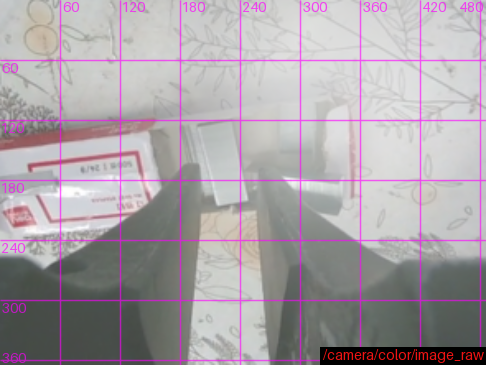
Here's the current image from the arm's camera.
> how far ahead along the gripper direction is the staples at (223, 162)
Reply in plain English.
Along the tool axis, the staples at (223, 162) sits beyond the tool tip by 0.021 m.
